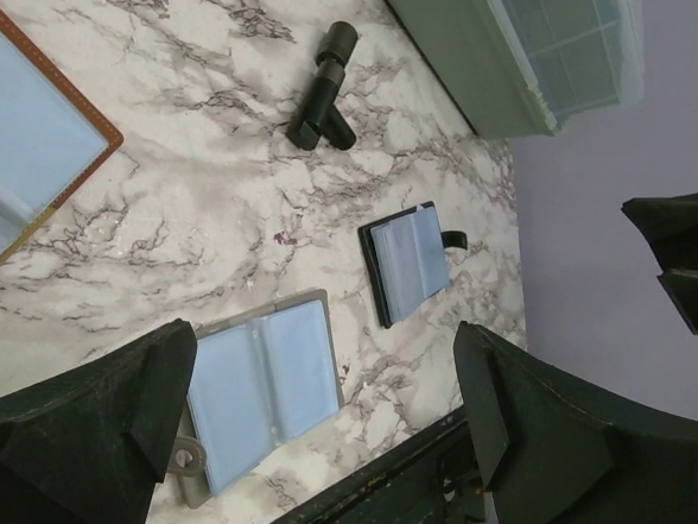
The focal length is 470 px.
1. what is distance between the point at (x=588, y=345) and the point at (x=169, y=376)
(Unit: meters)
Between the point at (x=588, y=345) and the point at (x=169, y=376), the distance is 0.821 m.
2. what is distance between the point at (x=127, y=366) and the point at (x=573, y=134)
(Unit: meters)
Between the point at (x=127, y=366) and the point at (x=573, y=134), the distance is 0.857 m.
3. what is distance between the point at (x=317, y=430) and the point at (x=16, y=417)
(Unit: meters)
Between the point at (x=317, y=430) and the point at (x=16, y=417), the distance is 0.329 m.
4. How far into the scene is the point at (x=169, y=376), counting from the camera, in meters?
In camera coordinates, the point at (x=169, y=376) has a depth of 0.125 m.
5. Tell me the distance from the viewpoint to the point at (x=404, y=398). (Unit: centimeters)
The estimated depth of the point at (x=404, y=398) from the camera is 48.7 cm.
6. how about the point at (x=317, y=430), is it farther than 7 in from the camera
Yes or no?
yes
